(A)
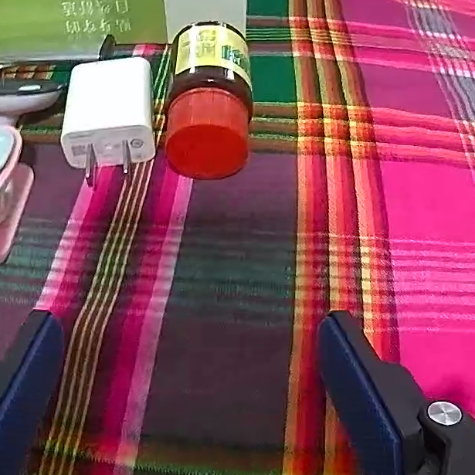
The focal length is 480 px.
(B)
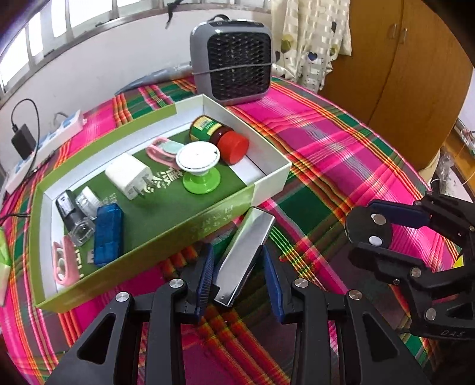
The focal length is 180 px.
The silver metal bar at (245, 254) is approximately 2 centimeters in width.
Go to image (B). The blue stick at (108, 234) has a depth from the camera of 11 centimeters.
